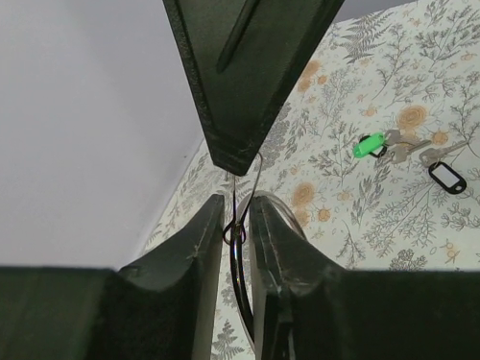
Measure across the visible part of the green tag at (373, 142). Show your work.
Real size ≈ 4.6 cm
Opposite edges: (354, 153), (384, 137)
Size in the image = √((384 − 354)² + (153 − 137)²) = 34 px
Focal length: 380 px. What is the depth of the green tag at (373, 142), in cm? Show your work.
Depth = focal length × real size / size in the image = 380 × 4.6 / 34 = 51.4 cm
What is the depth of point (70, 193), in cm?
68.6
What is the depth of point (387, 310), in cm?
3.1
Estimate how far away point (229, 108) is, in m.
0.12
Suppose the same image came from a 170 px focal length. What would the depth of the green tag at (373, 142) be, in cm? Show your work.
Depth = focal length × real size / size in the image = 170 × 4.6 / 34 = 23.0 cm
